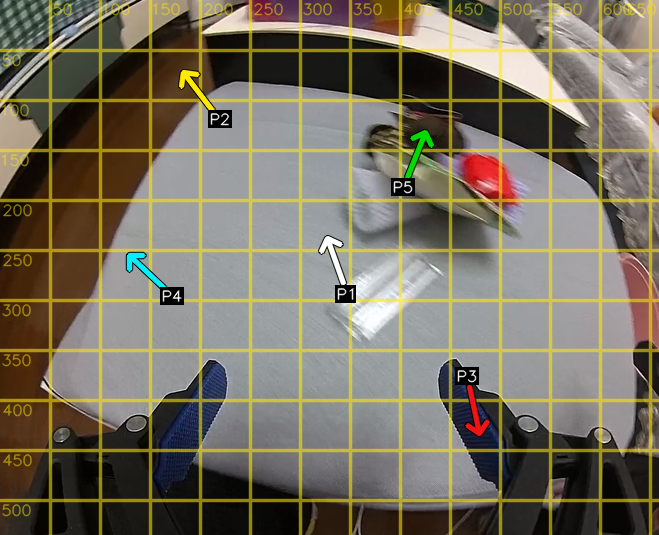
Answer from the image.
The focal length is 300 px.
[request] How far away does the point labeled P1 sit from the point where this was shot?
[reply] 273 millimetres
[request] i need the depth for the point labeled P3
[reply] 71 millimetres
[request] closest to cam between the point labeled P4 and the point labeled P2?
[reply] the point labeled P4
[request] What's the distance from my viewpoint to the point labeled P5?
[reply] 252 millimetres
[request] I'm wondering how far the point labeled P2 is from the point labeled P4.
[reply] 1187 millimetres
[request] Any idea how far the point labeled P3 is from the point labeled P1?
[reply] 221 millimetres
